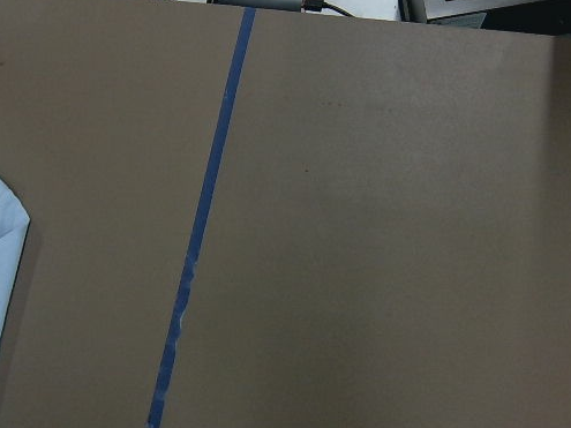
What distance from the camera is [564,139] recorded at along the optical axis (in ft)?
1.325

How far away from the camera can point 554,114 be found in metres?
0.409

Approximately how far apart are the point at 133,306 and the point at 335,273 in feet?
0.520

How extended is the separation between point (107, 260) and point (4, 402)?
0.134 metres

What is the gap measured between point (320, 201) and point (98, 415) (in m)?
0.233

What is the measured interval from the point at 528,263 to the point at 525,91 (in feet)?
0.438

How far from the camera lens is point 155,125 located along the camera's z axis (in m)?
0.445

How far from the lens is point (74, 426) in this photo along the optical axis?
400 mm

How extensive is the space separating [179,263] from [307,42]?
0.211m

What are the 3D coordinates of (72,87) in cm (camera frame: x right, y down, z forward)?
(-18.7, -11.1, 46.1)

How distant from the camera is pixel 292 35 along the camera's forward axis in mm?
447

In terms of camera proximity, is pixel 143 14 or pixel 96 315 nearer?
pixel 96 315

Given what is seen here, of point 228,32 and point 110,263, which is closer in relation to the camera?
point 110,263

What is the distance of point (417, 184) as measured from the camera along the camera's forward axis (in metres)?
0.409

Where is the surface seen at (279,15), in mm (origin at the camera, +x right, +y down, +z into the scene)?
(-5, -169, 452)

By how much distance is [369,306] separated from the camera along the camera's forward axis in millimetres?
394

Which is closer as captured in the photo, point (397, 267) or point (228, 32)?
point (397, 267)

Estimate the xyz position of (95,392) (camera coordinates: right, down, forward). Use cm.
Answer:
(-14.4, 13.6, 40.3)

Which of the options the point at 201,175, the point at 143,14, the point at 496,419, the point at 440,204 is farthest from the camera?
the point at 143,14

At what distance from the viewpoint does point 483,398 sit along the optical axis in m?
0.373

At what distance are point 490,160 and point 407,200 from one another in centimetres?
6.9

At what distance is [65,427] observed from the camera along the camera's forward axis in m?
0.401

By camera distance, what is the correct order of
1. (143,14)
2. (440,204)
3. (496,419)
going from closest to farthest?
(496,419)
(440,204)
(143,14)
